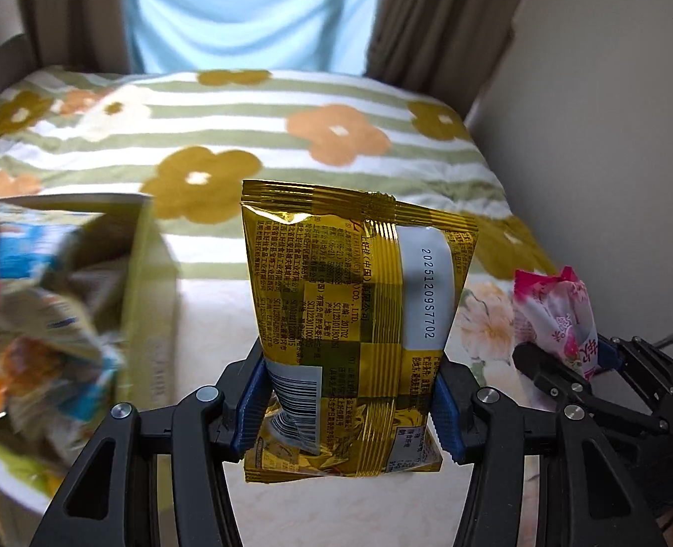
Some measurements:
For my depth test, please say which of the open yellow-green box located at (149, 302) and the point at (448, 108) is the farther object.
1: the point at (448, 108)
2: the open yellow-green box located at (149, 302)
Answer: 1
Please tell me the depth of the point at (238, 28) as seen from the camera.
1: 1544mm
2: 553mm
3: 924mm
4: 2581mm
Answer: 3
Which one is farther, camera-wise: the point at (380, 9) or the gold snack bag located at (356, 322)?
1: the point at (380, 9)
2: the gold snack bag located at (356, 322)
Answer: 1
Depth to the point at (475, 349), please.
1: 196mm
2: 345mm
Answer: 2
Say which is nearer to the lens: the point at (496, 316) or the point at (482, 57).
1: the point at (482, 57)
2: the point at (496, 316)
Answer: 2
